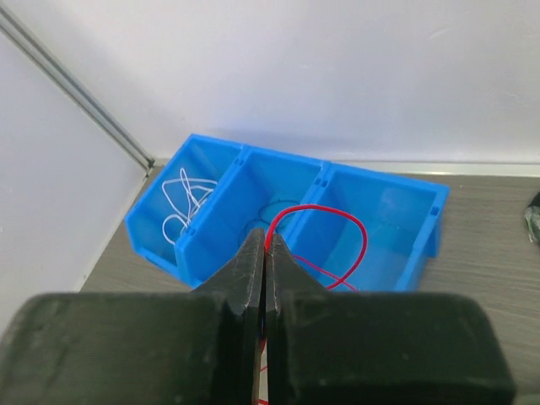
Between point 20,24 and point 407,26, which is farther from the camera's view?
point 20,24

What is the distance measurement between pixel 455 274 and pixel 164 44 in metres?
0.54

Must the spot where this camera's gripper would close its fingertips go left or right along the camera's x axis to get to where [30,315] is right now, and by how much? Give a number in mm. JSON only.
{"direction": "left", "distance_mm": 22}

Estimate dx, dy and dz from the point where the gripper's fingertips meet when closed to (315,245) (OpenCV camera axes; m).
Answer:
(0.064, 0.042, 0.307)

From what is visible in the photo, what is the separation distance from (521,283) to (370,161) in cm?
28.8

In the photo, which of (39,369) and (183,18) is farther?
(183,18)

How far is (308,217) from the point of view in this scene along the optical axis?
0.42 m

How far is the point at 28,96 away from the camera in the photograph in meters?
0.62

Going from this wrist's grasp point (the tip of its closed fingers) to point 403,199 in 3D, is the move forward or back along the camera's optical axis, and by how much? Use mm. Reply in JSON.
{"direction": "forward", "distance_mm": 270}

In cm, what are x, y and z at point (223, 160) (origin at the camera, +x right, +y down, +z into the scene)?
(-9.0, -7.7, 61.9)

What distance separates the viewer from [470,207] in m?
0.47

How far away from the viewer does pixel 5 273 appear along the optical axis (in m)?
0.61

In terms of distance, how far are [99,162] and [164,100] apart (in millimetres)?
240

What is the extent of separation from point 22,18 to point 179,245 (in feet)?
1.65

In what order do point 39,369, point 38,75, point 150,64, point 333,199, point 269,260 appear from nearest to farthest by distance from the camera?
1. point 39,369
2. point 269,260
3. point 333,199
4. point 150,64
5. point 38,75

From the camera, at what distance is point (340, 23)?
403 millimetres

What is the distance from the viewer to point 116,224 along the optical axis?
74.7 centimetres

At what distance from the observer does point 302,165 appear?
48.4 centimetres

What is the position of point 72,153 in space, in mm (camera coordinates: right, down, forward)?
(-423, -104, 699)

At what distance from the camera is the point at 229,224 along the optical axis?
1.753 ft

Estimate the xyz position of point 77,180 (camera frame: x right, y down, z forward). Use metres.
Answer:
(-0.421, -0.046, 0.711)

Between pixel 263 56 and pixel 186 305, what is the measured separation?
50.1cm

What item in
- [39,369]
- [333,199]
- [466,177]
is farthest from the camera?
[466,177]

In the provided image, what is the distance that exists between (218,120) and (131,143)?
0.29 m

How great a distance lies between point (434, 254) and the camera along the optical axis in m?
0.43

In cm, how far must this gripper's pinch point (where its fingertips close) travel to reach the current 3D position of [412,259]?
25.0
